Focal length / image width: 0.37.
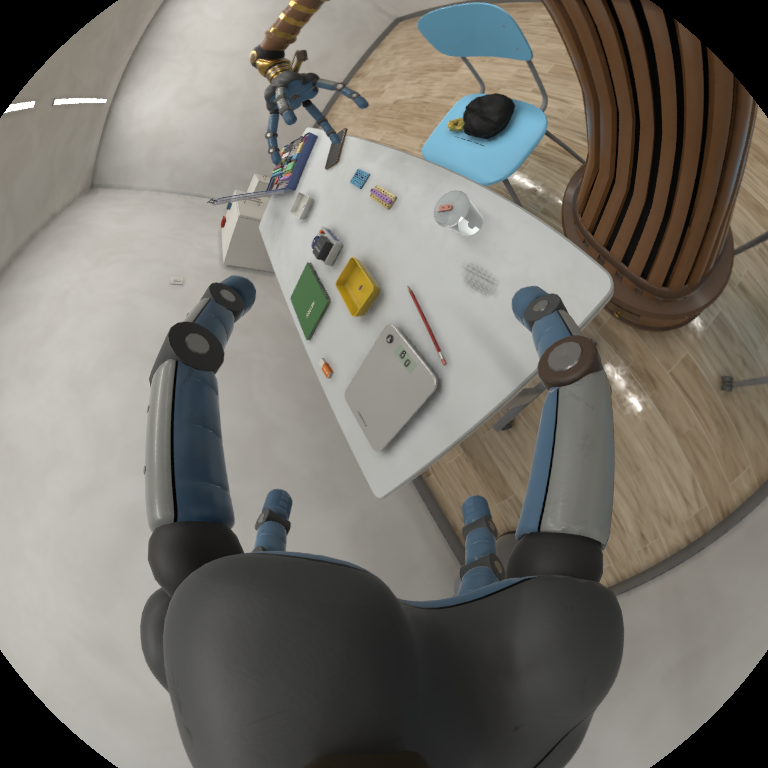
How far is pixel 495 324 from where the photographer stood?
397 millimetres

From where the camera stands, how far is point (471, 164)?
0.69 metres

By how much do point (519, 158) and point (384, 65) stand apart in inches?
112.41

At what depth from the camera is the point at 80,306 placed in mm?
844

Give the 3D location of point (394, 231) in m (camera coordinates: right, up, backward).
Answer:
(0.023, 0.328, -0.545)

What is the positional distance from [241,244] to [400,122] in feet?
5.04

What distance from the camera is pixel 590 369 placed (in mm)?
66

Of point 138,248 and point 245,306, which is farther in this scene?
point 138,248

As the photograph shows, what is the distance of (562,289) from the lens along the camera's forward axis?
12.47 inches

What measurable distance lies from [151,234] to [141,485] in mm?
2106

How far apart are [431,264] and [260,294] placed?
1685 mm

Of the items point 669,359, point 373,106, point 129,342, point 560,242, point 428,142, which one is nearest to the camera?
point 560,242

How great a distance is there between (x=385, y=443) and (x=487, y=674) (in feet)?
1.75

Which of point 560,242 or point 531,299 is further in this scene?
point 560,242

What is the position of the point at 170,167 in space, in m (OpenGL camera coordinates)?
(-2.513, 2.549, -1.913)

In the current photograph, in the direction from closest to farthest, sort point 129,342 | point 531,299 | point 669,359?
point 531,299 → point 669,359 → point 129,342

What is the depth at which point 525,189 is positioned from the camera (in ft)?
3.15

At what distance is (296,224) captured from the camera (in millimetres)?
909

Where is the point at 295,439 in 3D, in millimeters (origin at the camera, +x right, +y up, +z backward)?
(-401, -251, -1216)

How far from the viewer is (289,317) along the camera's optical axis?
1.80 m

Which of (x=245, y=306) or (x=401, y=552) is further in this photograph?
(x=401, y=552)

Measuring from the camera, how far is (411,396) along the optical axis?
0.50 meters

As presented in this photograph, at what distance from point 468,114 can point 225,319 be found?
3.504 feet
